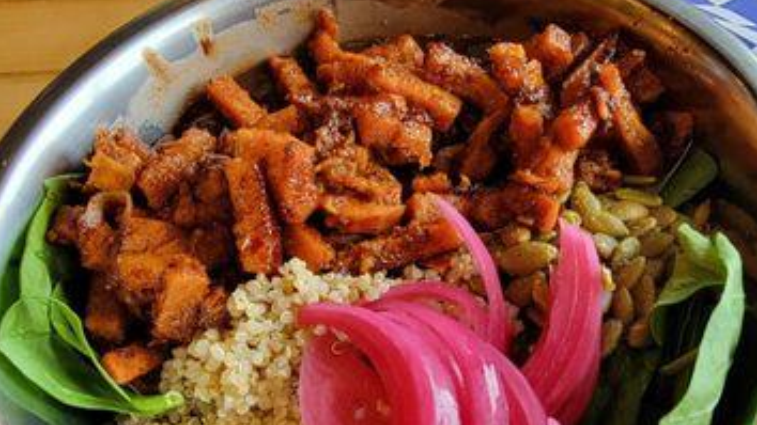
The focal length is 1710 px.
Guess how far the spinach leaf near (60, 327) is from the lens. I need it in centimetres.
41.9 cm

